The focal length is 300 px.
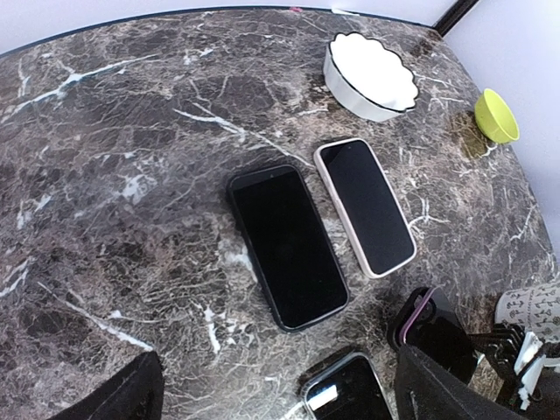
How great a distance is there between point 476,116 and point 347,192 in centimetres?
37.9

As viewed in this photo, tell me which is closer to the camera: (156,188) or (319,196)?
(156,188)

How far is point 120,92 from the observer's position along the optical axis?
276 millimetres

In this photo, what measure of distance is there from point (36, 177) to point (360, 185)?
33.2cm

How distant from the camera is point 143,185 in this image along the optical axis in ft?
0.837

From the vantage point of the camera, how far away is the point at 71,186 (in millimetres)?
233

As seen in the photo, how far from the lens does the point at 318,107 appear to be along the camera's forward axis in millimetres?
347

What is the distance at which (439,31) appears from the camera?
604mm

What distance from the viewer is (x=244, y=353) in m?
0.236

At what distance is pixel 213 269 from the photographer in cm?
25.1

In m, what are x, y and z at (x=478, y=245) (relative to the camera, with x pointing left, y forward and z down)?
(-0.298, 0.365, 0.049)

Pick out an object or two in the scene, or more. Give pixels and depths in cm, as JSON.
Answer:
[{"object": "phone", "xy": [430, 331], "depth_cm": 25.7}]

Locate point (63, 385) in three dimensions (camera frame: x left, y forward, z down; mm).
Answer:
(175, 179, 145)

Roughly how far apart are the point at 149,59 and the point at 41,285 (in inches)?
10.44

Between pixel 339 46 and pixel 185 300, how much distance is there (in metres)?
0.352

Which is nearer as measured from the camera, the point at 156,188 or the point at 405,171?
the point at 156,188

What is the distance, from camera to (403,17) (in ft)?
1.784

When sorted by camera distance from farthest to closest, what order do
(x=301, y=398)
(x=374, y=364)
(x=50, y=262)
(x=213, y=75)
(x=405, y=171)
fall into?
(x=405, y=171), (x=213, y=75), (x=374, y=364), (x=301, y=398), (x=50, y=262)
